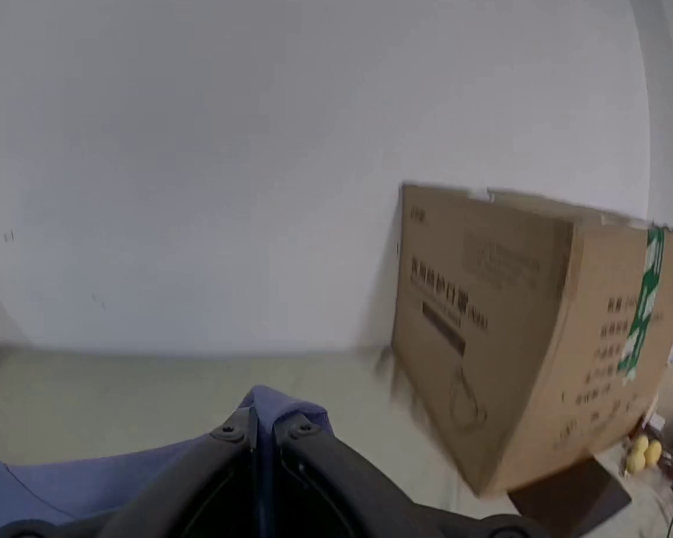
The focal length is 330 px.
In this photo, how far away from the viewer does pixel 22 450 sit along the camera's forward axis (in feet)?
1.373

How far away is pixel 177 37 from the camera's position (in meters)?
0.688

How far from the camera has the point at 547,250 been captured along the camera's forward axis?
41.1 cm

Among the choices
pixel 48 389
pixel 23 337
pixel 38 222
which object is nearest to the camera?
pixel 48 389

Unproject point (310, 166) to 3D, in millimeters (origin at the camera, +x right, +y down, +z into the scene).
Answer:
(-65, -275, 871)

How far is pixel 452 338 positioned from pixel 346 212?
0.446 metres

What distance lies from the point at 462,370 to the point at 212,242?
2.299 ft

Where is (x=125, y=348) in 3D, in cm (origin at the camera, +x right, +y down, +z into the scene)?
(-66.5, 26.4, 90.2)

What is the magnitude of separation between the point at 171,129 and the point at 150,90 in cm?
13.4

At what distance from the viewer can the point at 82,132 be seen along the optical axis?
700mm

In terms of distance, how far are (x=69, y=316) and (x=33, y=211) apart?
1.203 feet

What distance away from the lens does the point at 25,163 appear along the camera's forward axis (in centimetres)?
67.2

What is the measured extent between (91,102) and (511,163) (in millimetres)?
1295

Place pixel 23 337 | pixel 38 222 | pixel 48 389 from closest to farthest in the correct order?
pixel 48 389 < pixel 38 222 < pixel 23 337

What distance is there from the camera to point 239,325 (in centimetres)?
95.6

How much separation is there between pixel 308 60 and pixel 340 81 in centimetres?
10.5

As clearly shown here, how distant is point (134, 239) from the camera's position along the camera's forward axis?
82.2 cm

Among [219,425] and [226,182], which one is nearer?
[219,425]

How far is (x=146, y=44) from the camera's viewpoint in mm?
672

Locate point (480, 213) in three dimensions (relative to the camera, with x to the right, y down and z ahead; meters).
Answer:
(0.265, -0.098, 0.574)

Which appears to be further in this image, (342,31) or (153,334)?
(153,334)

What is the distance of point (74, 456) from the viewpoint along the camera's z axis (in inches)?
18.23

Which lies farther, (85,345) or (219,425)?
(85,345)
